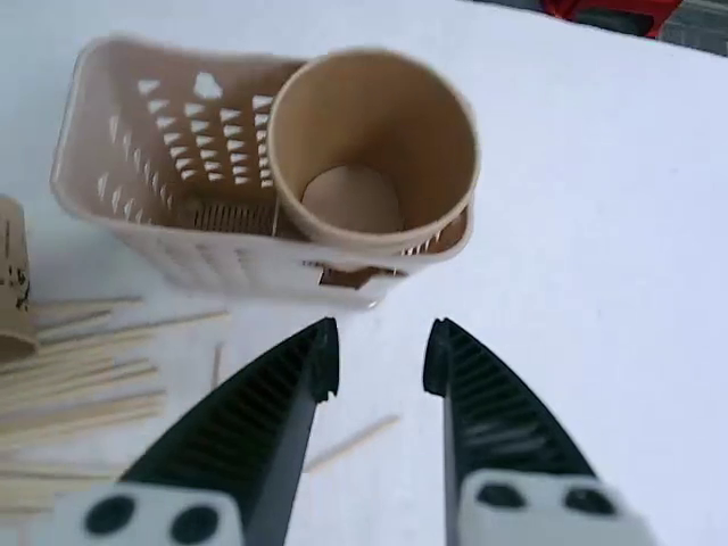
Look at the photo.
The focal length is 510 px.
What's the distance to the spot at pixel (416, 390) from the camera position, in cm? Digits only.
32.6

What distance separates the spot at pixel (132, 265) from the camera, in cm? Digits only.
31.7

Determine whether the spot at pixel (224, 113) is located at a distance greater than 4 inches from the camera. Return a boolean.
true

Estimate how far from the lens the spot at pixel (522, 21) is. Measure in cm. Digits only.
40.2

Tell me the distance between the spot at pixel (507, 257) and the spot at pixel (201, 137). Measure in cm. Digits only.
21.3

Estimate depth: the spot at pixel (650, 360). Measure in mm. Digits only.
353

